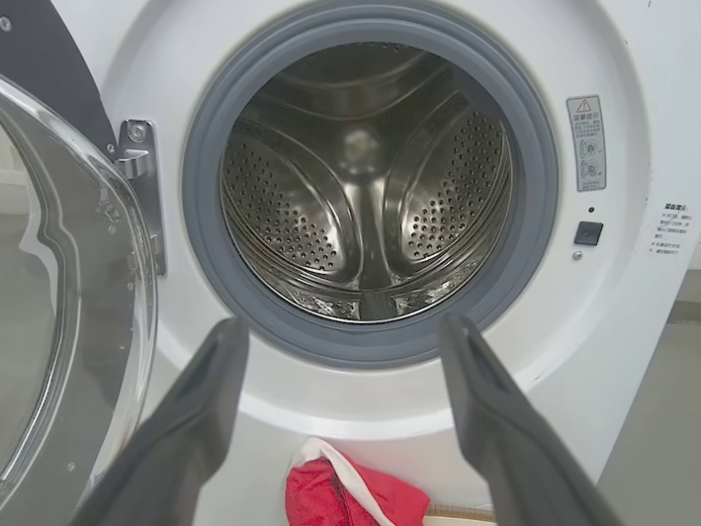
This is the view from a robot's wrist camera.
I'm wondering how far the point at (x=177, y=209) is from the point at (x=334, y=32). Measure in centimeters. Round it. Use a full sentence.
The distance separating the point at (x=334, y=32) and the point at (x=177, y=209) is roughly 21 cm.
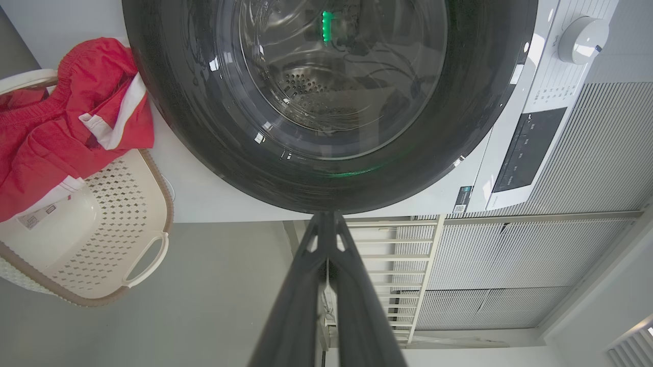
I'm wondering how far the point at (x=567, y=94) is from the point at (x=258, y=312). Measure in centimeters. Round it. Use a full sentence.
The distance separating the point at (x=258, y=312) and the point at (x=567, y=94) is roughly 137 cm.
